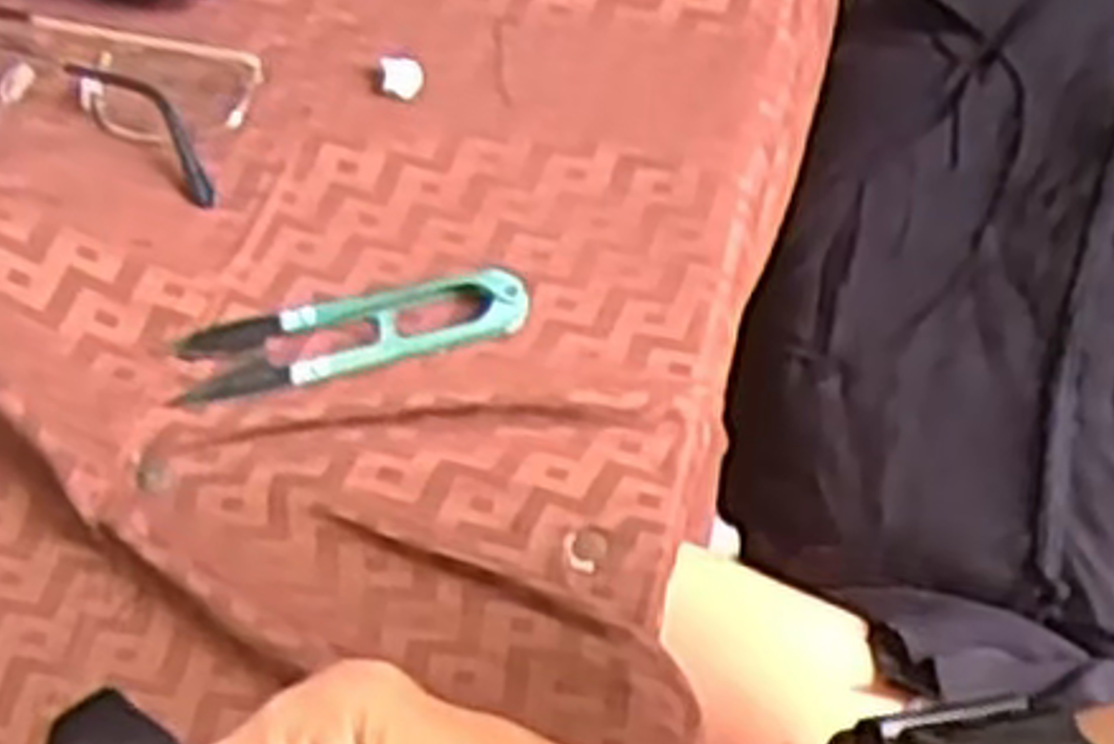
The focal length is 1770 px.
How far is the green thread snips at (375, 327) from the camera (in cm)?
50.1
